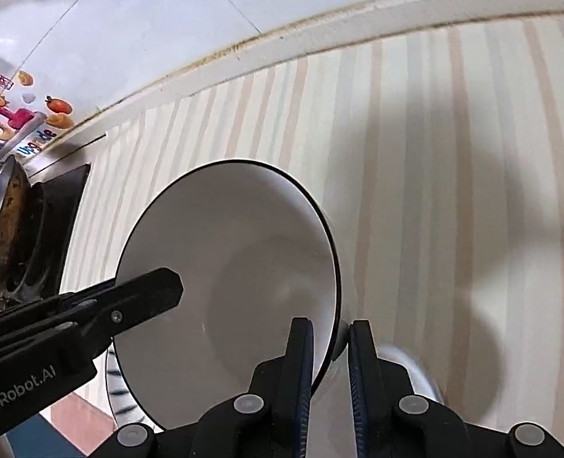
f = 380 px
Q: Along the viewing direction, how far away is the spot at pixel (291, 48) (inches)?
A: 16.4
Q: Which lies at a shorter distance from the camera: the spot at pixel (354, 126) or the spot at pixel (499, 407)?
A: spot at pixel (499, 407)
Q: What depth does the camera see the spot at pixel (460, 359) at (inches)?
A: 9.4
